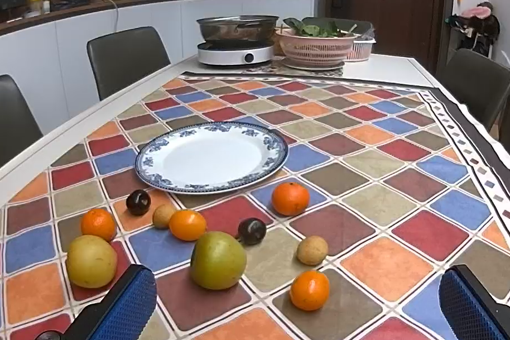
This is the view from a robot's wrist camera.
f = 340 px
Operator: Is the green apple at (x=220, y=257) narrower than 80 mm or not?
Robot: Yes
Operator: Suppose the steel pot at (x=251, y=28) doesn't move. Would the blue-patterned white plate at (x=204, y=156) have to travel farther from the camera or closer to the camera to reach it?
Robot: Farther
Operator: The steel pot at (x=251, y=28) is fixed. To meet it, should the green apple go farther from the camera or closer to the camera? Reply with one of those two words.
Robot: Farther
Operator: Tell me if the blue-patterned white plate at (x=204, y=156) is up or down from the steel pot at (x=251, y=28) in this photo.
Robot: Down
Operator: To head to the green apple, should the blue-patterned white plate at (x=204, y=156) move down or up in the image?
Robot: Down
